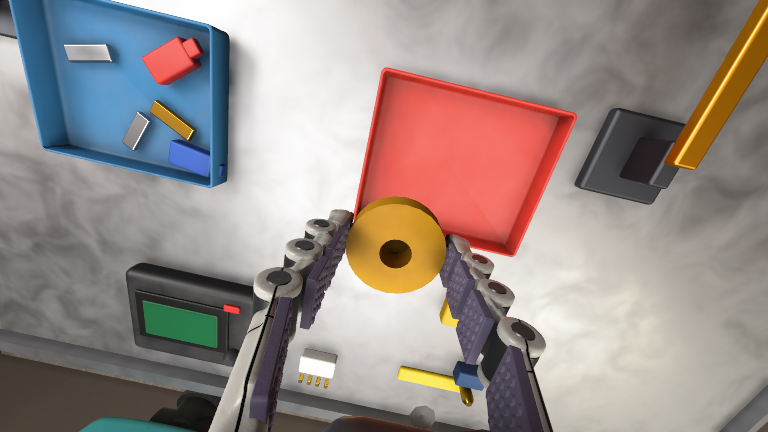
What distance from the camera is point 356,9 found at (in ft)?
0.820

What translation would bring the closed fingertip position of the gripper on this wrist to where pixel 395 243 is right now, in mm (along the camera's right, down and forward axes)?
(1, -4, 19)

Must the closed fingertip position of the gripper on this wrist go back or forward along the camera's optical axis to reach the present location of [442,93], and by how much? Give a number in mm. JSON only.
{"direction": "forward", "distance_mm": 119}

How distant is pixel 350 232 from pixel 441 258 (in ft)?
0.172

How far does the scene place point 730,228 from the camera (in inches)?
11.81

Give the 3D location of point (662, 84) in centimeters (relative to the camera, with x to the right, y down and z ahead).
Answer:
(26.0, -12.3, 25.7)

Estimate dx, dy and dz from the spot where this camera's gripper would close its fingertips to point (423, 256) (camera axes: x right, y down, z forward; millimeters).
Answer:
(15, 2, 2)

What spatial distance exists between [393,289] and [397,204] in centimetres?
5.2

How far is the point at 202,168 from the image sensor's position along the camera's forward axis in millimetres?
292

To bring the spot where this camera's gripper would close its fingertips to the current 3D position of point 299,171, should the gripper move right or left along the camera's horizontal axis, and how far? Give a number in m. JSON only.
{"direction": "left", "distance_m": 0.101}

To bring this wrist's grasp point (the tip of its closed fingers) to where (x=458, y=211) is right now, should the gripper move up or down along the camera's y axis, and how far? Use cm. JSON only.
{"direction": "up", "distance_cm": 2.6}

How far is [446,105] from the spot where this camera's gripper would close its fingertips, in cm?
18.7

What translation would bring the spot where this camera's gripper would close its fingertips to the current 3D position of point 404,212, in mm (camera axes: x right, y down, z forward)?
(4, -22, -5)

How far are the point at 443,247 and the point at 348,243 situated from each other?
52 millimetres

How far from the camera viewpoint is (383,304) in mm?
362

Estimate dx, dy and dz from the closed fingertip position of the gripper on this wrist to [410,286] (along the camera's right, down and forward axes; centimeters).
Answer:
(0.9, 2.0, 1.1)

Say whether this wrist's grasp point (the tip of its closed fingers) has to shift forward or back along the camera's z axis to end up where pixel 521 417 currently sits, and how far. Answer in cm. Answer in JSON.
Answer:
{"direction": "back", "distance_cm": 8.2}

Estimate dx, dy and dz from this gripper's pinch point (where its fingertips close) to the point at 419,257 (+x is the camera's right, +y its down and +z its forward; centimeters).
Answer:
(1.3, 0.2, 0.2)

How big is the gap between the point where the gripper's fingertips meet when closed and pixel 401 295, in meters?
0.223

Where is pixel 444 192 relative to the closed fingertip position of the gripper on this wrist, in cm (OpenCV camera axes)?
(6.0, -4.6, 15.3)
